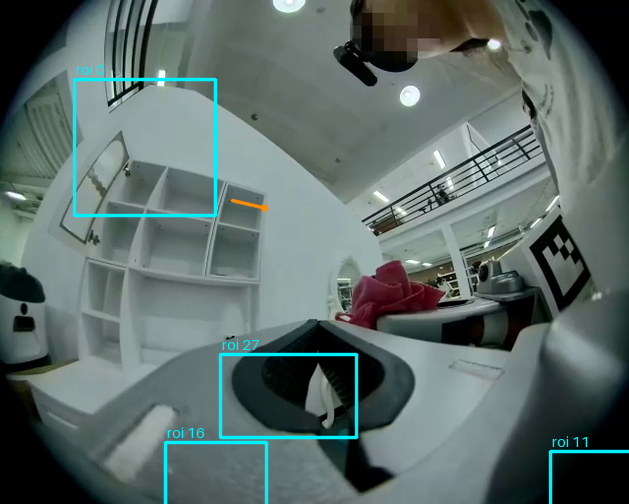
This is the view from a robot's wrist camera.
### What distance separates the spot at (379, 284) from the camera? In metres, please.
0.13 m.

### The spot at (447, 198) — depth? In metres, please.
2.64 m.

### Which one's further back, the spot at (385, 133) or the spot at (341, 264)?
The spot at (385, 133).

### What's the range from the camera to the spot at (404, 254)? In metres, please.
4.72 m.

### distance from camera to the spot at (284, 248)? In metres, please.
1.21 m.

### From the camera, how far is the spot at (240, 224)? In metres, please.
1.05 m.

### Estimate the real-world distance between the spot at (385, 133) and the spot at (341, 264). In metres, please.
4.60 m.

